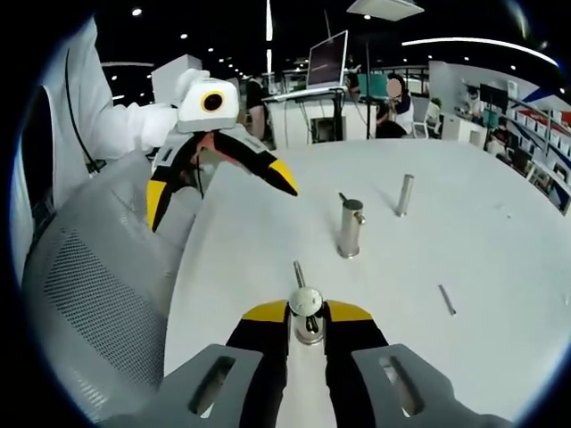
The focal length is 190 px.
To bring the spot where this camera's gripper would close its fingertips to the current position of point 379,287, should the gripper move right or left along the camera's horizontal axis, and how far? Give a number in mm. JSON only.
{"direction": "right", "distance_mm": 78}

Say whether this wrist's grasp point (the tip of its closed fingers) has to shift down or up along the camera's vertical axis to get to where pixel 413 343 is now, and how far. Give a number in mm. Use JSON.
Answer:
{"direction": "down", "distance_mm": 46}

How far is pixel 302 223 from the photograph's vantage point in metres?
0.26

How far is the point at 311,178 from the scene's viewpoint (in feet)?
1.20

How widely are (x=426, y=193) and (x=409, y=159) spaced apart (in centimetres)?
18.6

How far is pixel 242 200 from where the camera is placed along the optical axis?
327mm

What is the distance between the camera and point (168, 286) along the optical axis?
205mm

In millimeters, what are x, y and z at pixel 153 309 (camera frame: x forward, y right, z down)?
(166, -179, 114)

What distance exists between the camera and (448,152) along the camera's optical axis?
485 millimetres

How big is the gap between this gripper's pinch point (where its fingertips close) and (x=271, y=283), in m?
0.07

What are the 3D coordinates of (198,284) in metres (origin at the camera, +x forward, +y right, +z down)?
(0.189, -0.114, 0.076)

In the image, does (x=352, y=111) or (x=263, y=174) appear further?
(x=352, y=111)

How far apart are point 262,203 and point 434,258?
26.6cm

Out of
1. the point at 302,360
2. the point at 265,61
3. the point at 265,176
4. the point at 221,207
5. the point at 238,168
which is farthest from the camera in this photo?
the point at 265,61

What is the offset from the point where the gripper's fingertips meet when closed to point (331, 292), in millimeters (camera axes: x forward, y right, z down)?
(46, 29, 10)

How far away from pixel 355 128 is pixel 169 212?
2.04 m

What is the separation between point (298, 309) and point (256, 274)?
0.11m

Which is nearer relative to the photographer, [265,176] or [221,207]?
[265,176]

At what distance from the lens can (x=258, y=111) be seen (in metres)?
2.84

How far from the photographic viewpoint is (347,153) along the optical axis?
464 mm

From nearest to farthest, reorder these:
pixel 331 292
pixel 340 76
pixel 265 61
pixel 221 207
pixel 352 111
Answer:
pixel 331 292 < pixel 221 207 < pixel 340 76 < pixel 352 111 < pixel 265 61

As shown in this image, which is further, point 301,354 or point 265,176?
point 265,176

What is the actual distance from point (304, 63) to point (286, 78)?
22.98 inches

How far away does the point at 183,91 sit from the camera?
6.09 inches

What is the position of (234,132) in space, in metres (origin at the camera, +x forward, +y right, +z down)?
(0.222, -0.082, -0.113)

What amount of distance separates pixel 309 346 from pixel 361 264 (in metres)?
0.10

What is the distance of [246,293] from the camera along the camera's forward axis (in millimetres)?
179
